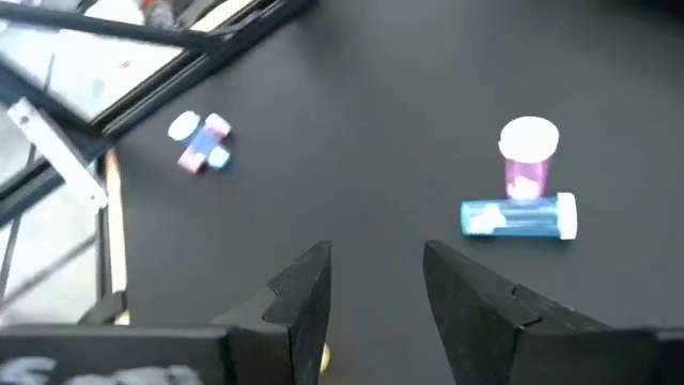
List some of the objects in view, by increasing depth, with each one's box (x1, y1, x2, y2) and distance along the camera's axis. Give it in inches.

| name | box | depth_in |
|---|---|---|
| small pink bottle | [499, 117, 559, 199] | 7.2 |
| small blue bottle | [461, 192, 577, 240] | 7.8 |
| black metal frame | [95, 159, 113, 301] | 13.7 |
| white metal bracket | [7, 98, 108, 212] | 16.1 |
| black metal frame | [0, 0, 314, 228] | 18.4 |

